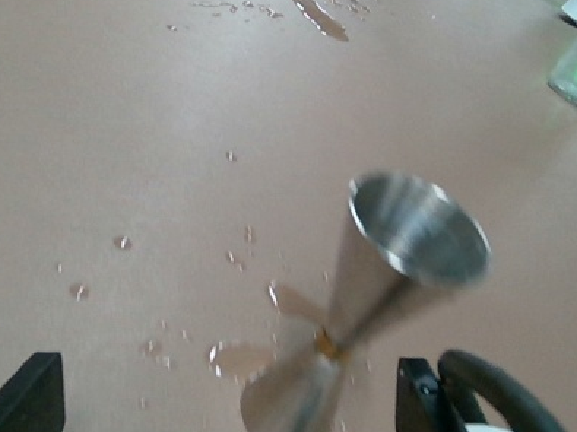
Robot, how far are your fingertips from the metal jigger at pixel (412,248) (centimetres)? 8 centimetres
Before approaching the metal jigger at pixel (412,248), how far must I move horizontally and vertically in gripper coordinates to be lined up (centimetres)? 6 centimetres to the right, 3 centimetres up
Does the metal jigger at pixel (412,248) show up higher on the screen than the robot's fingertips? yes
